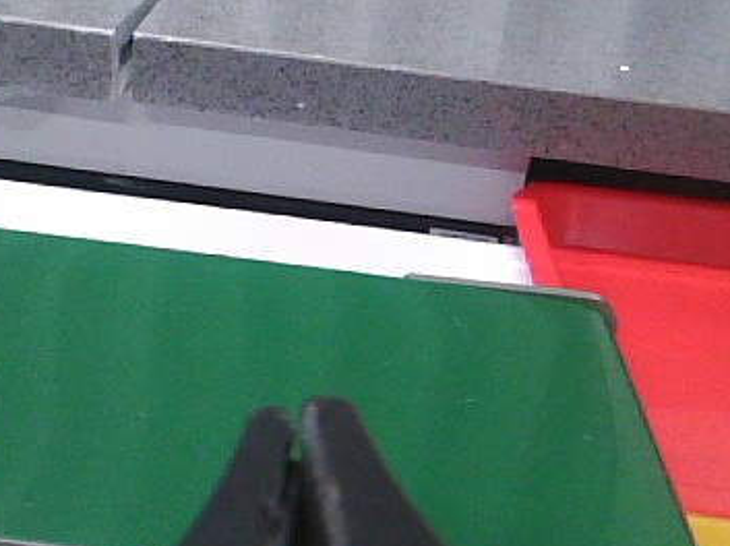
<question>What's the z-distance of the spot at pixel (63, 249) from the camera? Roughly is fine.</question>
<answer>Roughly 0.37 metres.</answer>
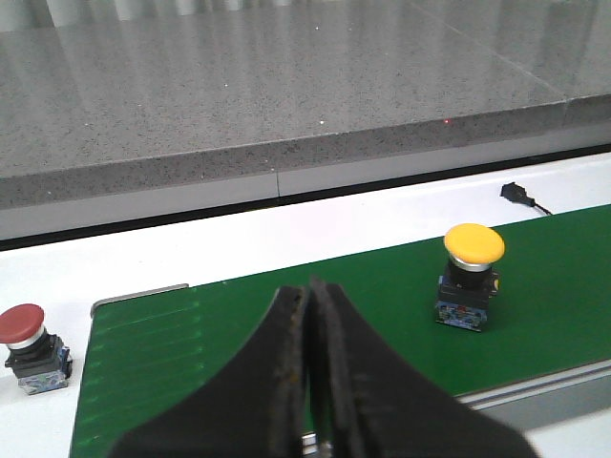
<question>What's the z-distance of the spot at pixel (223, 239) from the camera? Roughly is fine.</question>
<answer>Roughly 0.56 metres.</answer>
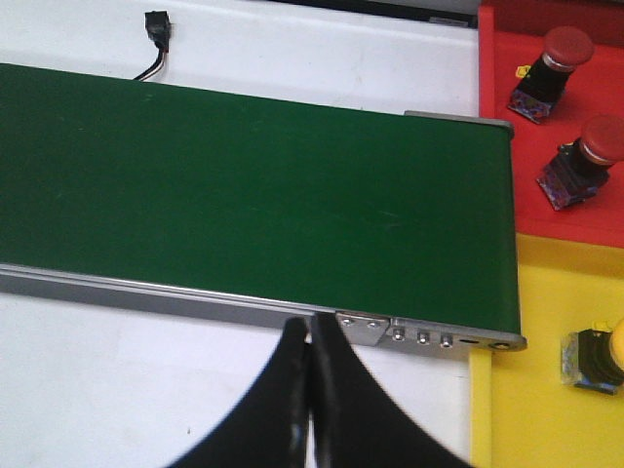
<question>What's the z-distance of the spot at pixel (233, 384) from the camera? Roughly is fine.</question>
<answer>Roughly 0.33 metres.</answer>
